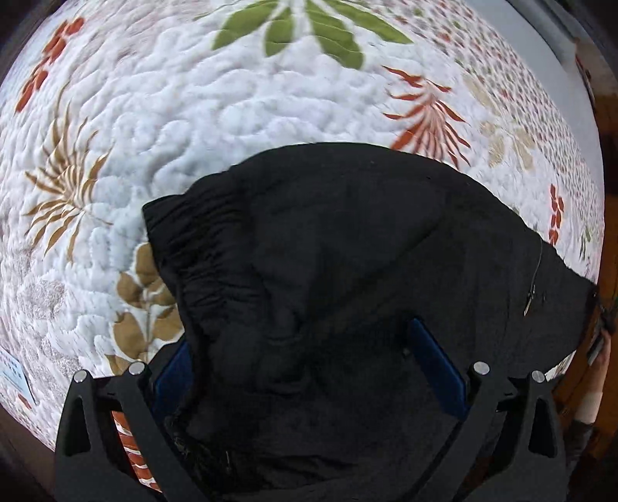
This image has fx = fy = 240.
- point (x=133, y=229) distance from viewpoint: 10 centimetres
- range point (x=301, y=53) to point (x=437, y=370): 18 centimetres
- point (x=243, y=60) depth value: 9 centimetres
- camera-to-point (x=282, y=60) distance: 10 centimetres
